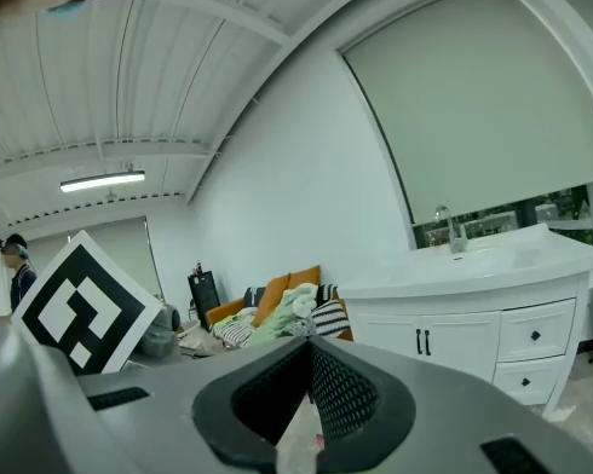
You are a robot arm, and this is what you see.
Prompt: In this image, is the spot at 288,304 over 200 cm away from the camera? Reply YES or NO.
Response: NO

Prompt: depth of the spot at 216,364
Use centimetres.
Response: Approximately 6.5 cm

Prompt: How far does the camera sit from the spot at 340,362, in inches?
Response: Approximately 2.8 in

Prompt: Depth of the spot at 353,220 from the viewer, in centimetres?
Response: Approximately 126.4 cm

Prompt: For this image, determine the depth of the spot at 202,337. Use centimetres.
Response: Approximately 249.3 cm

